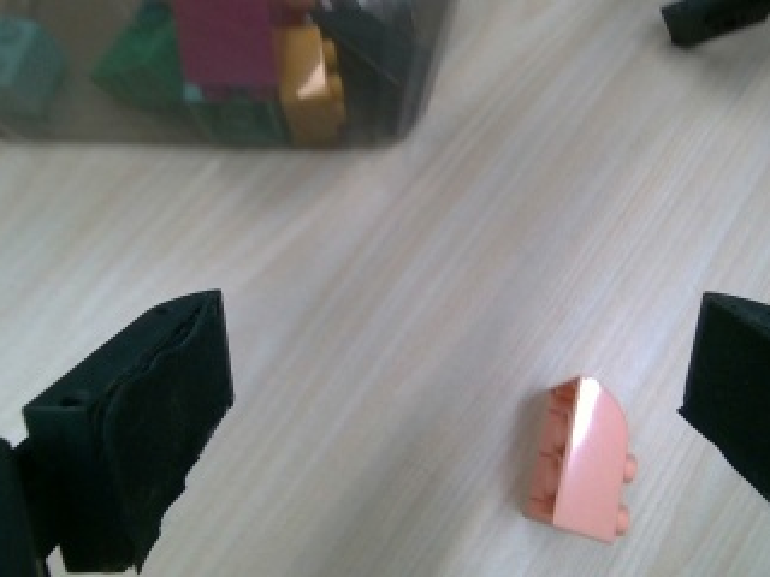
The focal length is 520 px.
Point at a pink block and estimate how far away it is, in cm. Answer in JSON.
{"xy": [224, 32], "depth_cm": 15.6}
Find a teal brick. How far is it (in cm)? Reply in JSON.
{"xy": [1, 63], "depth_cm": 16.9}
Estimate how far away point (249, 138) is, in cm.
21.7
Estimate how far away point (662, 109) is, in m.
0.247
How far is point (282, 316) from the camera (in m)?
0.203
